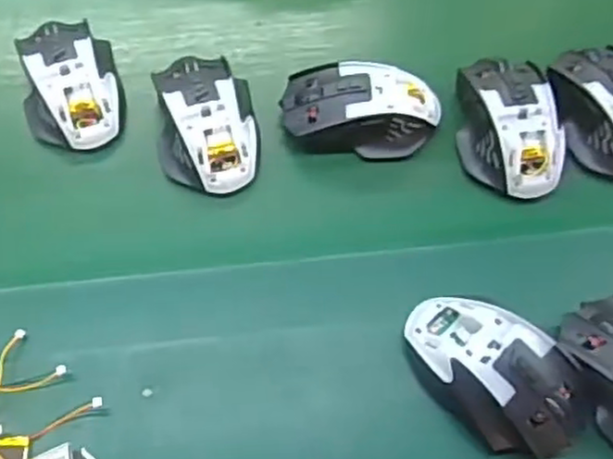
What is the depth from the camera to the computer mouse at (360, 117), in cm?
51.1
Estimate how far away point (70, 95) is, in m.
0.506
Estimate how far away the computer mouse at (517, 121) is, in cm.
50.8
